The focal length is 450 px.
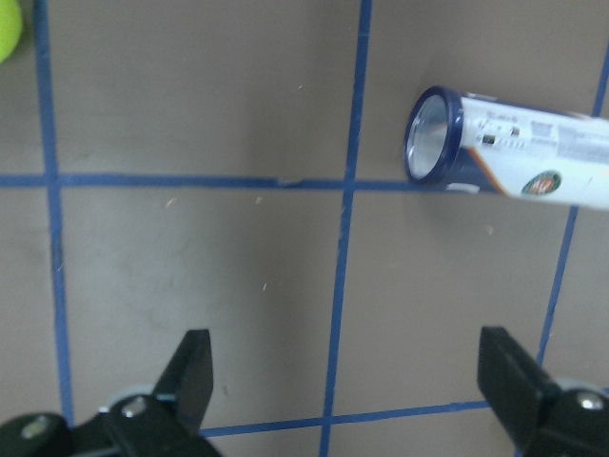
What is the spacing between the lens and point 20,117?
32.5 cm

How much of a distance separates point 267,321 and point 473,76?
286 millimetres

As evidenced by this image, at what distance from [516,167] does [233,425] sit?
0.346 metres

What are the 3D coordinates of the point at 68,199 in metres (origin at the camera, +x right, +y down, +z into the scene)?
(-0.191, -0.022, 0.347)

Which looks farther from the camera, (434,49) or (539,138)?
(434,49)

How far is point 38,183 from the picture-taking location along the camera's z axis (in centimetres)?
34.0

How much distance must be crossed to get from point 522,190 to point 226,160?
9.50 inches

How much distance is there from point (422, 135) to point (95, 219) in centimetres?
27.9

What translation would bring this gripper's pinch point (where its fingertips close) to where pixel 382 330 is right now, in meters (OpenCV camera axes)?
(0.058, 0.064, 0.281)

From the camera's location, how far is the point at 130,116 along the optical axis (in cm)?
34.1

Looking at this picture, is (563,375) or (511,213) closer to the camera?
(511,213)

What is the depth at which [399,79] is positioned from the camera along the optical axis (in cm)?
37.8

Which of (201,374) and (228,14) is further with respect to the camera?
(228,14)

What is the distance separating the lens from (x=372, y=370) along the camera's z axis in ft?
1.477

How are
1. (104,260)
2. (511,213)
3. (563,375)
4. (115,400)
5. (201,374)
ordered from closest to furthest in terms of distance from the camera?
(201,374), (104,260), (115,400), (511,213), (563,375)

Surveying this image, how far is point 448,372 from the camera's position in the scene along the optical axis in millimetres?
472

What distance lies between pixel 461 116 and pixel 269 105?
5.87 inches

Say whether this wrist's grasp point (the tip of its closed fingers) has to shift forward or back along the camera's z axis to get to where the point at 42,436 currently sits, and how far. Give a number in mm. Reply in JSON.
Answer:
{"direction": "back", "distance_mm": 70}

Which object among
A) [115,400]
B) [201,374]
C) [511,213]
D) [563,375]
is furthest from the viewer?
[563,375]

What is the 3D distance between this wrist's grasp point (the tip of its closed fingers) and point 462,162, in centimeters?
21.7

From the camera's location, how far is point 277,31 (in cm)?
34.7

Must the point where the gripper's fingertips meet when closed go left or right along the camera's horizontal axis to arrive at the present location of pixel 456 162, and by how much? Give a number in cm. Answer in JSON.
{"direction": "right", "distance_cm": 9.5}

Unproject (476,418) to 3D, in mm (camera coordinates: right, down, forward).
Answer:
(184, 215, 497)

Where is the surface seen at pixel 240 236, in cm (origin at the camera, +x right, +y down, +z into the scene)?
(-6.2, 0.8, 38.4)

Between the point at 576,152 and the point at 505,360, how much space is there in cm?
28.9

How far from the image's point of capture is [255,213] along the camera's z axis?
382 millimetres

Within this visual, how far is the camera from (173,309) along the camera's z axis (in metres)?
0.389
